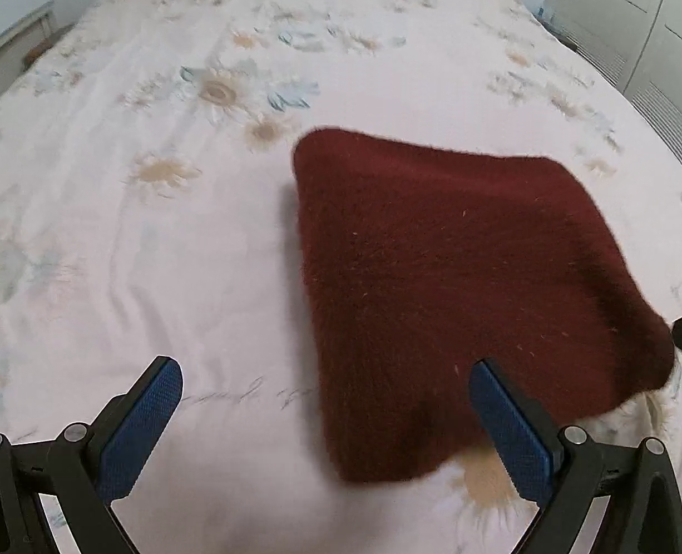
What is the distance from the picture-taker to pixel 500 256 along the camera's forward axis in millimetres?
194

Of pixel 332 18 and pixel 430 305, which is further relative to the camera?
pixel 332 18

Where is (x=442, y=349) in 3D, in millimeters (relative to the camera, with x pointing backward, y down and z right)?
(-161, 36, 50)

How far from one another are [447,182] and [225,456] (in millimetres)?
233

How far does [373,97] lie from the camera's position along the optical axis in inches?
15.24

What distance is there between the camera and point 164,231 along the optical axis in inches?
10.26

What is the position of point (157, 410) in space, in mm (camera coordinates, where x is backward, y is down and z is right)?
(-88, 41, -55)

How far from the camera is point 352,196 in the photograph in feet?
0.674

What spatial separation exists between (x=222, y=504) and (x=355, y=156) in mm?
247

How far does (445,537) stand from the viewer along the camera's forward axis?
167 millimetres

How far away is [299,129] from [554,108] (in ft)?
1.465

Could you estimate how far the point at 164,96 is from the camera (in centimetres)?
36.8

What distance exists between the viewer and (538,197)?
220 millimetres

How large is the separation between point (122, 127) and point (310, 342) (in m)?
0.352

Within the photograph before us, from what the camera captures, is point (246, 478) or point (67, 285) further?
point (67, 285)

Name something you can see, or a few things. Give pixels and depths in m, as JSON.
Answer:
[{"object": "folded garment", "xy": [459, 284], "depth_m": 0.182}]

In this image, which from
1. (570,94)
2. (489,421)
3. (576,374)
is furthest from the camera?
(570,94)

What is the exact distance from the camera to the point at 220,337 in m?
0.226
